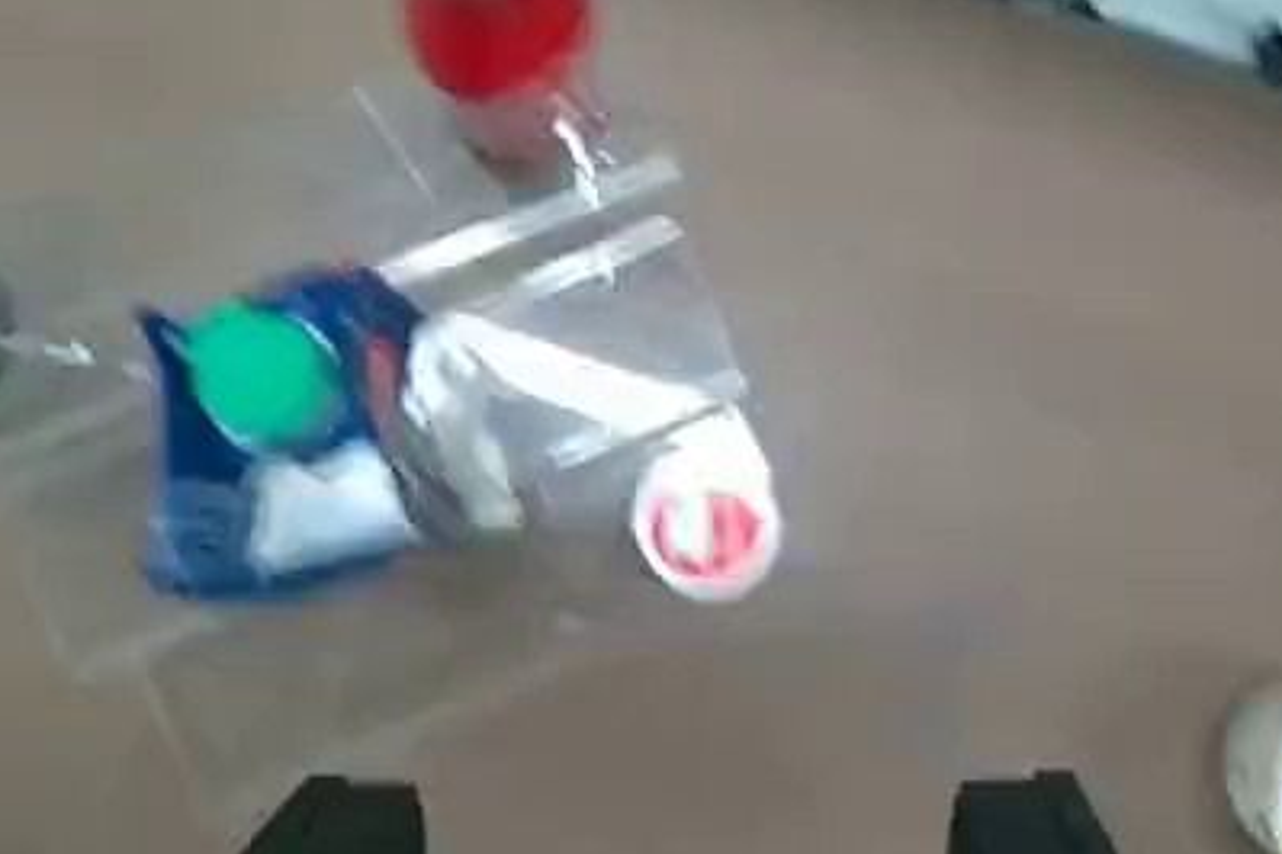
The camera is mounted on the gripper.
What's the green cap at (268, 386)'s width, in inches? 1.3 in
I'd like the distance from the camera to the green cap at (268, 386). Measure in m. 0.298 m
